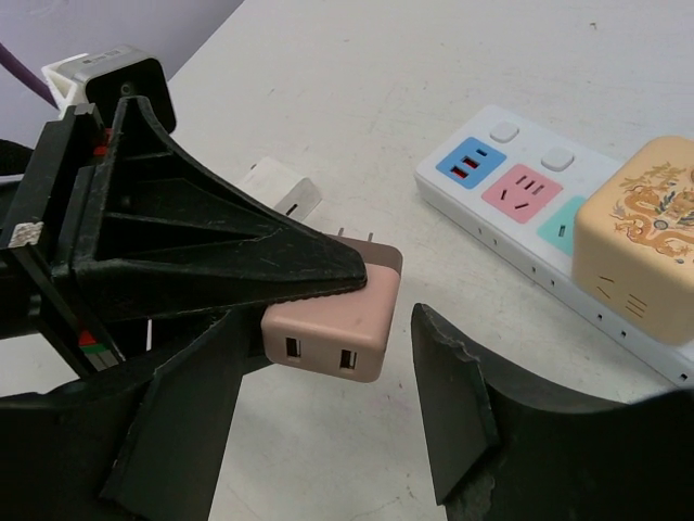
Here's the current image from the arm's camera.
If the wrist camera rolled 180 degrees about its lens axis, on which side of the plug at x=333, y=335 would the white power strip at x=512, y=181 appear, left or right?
left
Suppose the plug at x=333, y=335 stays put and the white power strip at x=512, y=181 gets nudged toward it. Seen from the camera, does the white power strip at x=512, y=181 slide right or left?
left
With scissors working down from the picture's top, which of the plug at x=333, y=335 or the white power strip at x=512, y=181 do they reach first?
the white power strip
